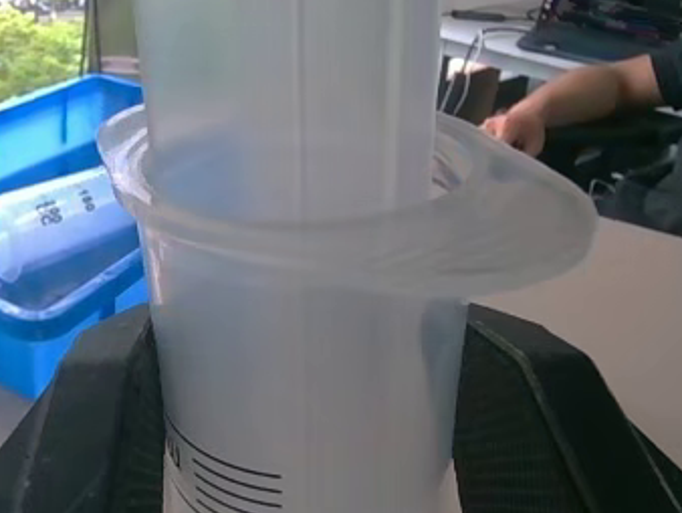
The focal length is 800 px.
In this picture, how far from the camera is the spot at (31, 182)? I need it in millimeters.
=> Approximately 586mm.
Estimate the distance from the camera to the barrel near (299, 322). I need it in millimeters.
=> Approximately 78mm.
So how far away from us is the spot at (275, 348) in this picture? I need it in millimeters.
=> Approximately 79mm.
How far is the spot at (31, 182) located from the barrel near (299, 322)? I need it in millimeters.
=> Approximately 562mm.
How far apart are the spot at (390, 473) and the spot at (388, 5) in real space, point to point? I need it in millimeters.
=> Approximately 47mm.
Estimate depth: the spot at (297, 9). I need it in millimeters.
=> Approximately 71mm.
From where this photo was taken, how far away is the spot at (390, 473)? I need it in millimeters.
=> Approximately 86mm.
